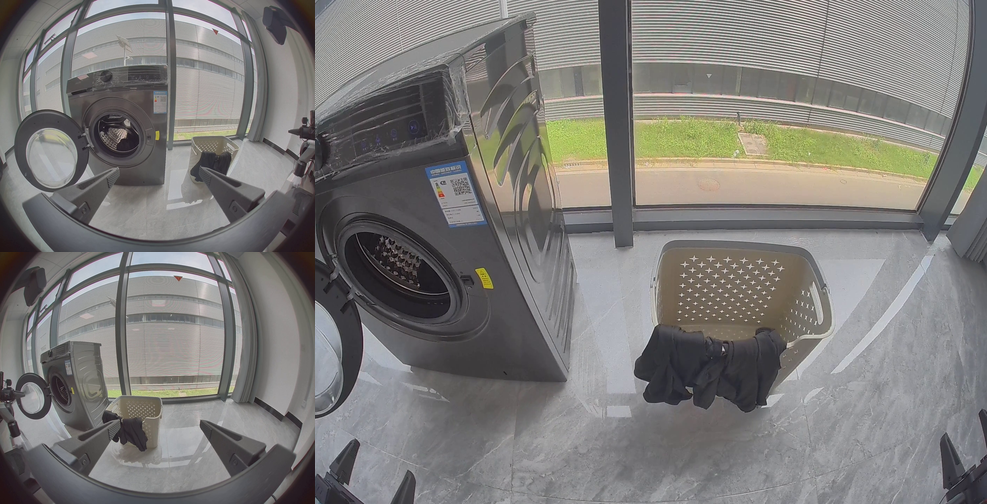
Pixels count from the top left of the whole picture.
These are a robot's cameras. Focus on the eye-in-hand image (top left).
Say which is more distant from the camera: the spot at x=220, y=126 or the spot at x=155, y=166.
The spot at x=220, y=126
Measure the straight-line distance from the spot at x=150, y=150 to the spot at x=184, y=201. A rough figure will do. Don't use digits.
Forty-eight centimetres
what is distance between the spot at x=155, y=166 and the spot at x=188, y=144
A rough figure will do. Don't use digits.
Eighty-three centimetres
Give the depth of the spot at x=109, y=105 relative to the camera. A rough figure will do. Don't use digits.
Forty centimetres
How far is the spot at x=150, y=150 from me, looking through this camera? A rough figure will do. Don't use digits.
Fifty centimetres
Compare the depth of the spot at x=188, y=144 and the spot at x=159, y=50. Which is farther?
The spot at x=188, y=144
